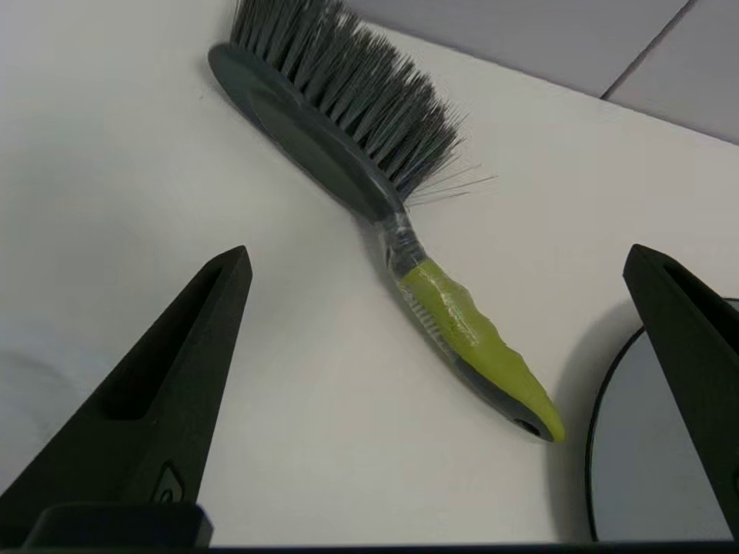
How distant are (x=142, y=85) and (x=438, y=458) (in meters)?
0.266

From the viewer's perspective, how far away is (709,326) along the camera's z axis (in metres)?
0.086

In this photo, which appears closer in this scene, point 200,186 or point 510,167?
point 200,186

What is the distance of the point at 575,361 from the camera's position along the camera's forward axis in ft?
0.927

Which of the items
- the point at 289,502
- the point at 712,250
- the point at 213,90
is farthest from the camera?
the point at 712,250

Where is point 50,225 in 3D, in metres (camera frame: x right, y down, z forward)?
(-0.158, -0.025, 0.259)

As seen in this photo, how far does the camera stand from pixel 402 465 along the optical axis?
247mm

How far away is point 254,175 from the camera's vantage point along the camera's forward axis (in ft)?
0.945

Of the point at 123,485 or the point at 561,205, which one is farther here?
the point at 561,205

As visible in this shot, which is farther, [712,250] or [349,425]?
[712,250]

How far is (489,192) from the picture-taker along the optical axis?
0.312 metres

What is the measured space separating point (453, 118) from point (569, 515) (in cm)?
24.7

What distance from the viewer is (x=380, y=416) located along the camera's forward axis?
254 mm

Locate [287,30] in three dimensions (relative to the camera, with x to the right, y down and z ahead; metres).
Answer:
(-0.042, -0.129, 0.264)

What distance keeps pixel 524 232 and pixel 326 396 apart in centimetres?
15.8

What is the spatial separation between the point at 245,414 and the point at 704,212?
33.7 centimetres

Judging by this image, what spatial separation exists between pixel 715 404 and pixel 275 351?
206 mm

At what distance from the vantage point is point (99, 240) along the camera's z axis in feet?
0.856

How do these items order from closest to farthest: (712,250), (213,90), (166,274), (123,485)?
(123,485) → (166,274) → (213,90) → (712,250)

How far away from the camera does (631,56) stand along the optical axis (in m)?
0.322

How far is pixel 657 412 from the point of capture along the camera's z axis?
0.266m

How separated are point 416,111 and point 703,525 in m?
0.276

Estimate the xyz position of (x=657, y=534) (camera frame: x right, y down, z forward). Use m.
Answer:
(0.152, 0.136, 0.248)
